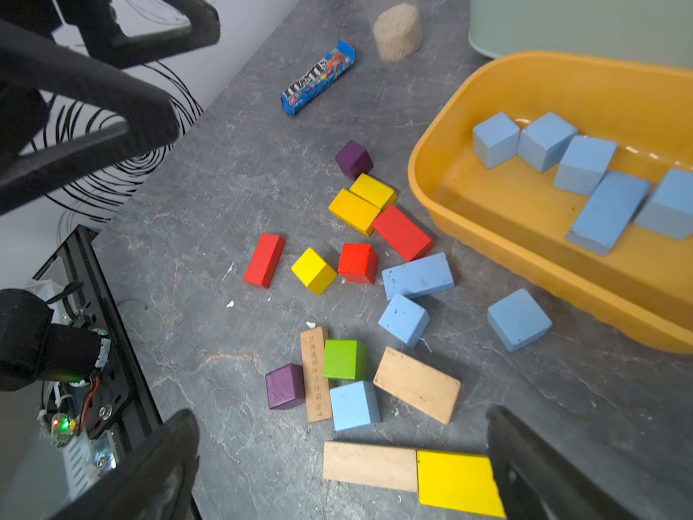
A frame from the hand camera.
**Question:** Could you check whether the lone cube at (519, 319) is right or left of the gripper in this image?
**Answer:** Right.

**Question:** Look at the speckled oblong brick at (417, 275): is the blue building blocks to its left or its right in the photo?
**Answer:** Right.

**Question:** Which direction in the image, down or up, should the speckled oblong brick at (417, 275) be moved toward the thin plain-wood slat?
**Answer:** Down.

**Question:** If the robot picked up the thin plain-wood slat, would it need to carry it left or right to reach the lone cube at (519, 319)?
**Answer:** Right.

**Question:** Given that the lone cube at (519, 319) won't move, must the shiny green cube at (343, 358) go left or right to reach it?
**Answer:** Right.

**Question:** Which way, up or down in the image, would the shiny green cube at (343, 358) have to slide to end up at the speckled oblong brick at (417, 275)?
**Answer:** Up.

